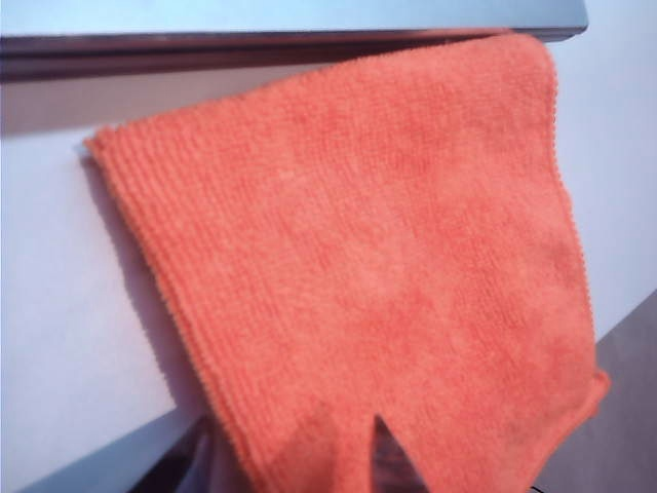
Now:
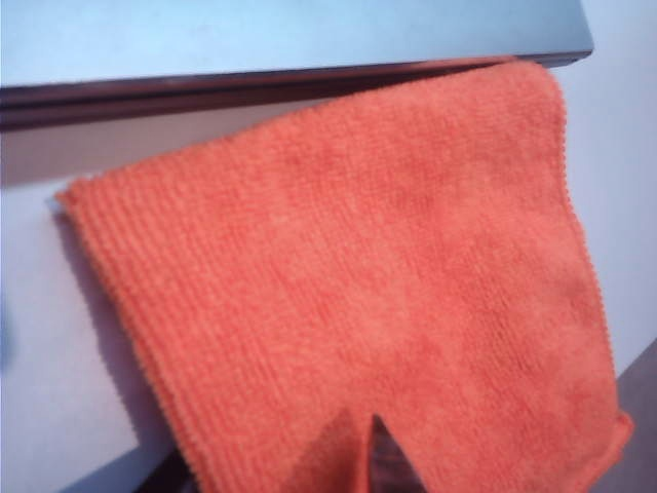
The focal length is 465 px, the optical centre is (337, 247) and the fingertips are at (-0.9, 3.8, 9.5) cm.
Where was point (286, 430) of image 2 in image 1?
[289, 361]
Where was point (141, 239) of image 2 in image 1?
[162, 185]
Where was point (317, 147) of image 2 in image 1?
[322, 107]
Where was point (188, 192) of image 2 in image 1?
[204, 144]
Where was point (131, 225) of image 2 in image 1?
[154, 172]
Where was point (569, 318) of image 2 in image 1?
[552, 279]
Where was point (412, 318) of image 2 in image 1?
[406, 272]
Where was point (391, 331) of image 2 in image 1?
[386, 282]
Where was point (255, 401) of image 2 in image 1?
[261, 333]
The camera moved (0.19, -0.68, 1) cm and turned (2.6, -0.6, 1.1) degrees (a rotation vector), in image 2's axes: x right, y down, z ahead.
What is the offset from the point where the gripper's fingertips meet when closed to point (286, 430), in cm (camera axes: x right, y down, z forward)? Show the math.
Match in image 1: (289, 361)
Lens distortion: small
With the camera's turn undone = (289, 361) rotated by (-2.6, 0.6, -1.1) degrees = (296, 384)
Disparity in y = 384 - 430 = -46 px
Pixels from centre = 384 - 247 = 137 px
Depth = (focal length * move down - pixels from centre * move ahead) / disparity = (465 * (-0.68) - 137 * 1) / (-46) = (-316.2 - 137) / (-46) = -453.2 / (-46) = 9.9 cm
Right of the camera = (x - centre x) * depth / focal length = (286 - 337) * 9.9 / 465 = -1.1 cm
Down from the camera = (y - centre y) * depth / focal length = (430 - 247) * 9.9 / 465 = 3.9 cm
Offset = (right, down, depth) - fingertips = (-1.1, 3.9, 9.9) - (-0.9, 3.8, 9.5) = (-0.2, 0.1, 0.4) cm
Would closing now pinch that exact spot? yes
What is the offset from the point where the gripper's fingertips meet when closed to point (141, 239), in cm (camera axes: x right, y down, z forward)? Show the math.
Match in image 1: (162, 185)
Lens distortion: small
With the camera's turn undone = (162, 185) rotated by (-2.6, 0.6, -1.1) degrees = (167, 210)
Disparity in y = 210 - 239 = -29 px
Pixels from centre = 210 - 247 = -37 px
Depth = (focal length * move down - pixels from centre * move ahead) / disparity = (465 * (-0.68) - (-37) * 1) / (-29) = (-316.2 - (-37)) / (-29) = -279.2 / (-29) = 9.6 cm
Right of the camera = (x - centre x) * depth / focal length = (141 - 337) * 9.6 / 465 = -4.0 cm
Down from the camera = (y - centre y) * depth / focal length = (239 - 247) * 9.6 / 465 = -0.2 cm
Offset = (right, down, depth) - fingertips = (-4.0, -0.2, 9.6) - (-0.9, 3.8, 9.5) = (-3.1, -4.0, 0.1) cm
Would closing now pinch that exact spot? no
